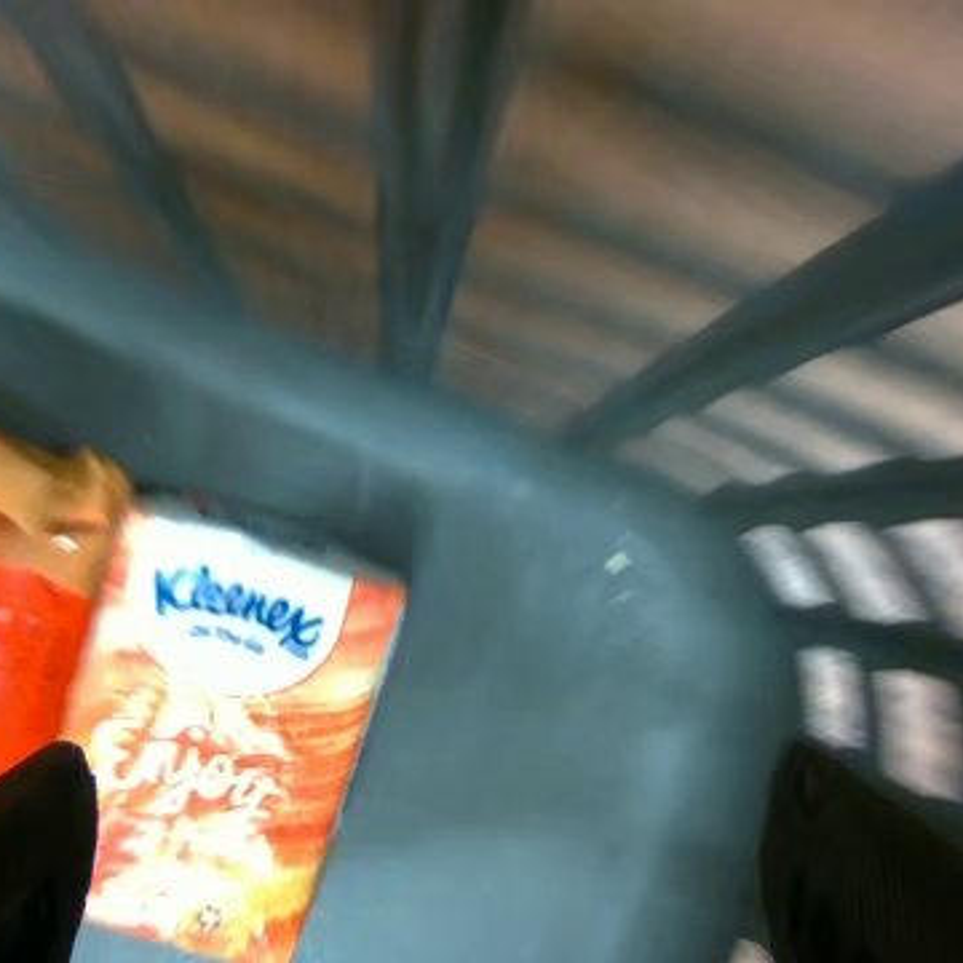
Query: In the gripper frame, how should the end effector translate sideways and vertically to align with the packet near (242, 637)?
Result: 3.2 centimeters to the left and 2.5 centimeters down
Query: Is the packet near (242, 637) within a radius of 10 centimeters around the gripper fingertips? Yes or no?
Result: yes
